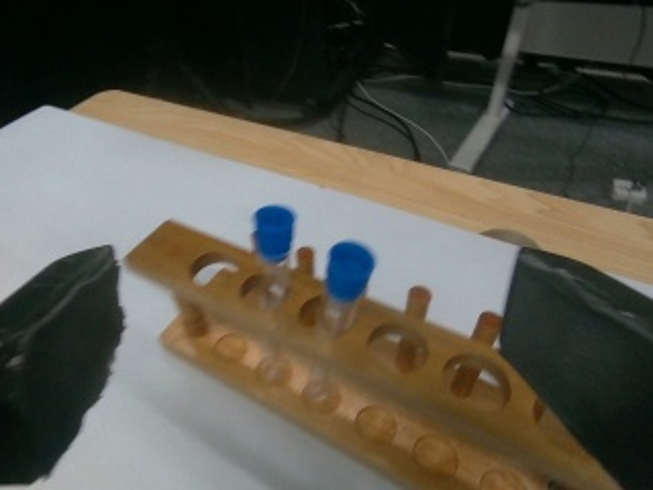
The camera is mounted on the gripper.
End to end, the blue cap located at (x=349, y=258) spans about 0.8 in.
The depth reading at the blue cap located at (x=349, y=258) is 6.0 in.
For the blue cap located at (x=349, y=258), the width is 0.5 in.
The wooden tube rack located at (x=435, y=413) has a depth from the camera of 6.2 in.
